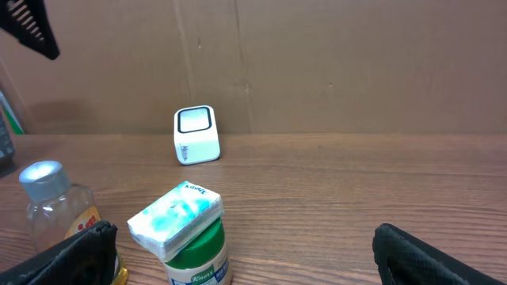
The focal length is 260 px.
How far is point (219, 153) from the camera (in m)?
0.541
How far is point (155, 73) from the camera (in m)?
0.655
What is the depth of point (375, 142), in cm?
54.5
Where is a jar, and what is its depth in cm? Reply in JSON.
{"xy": [198, 266], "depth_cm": 23.3}
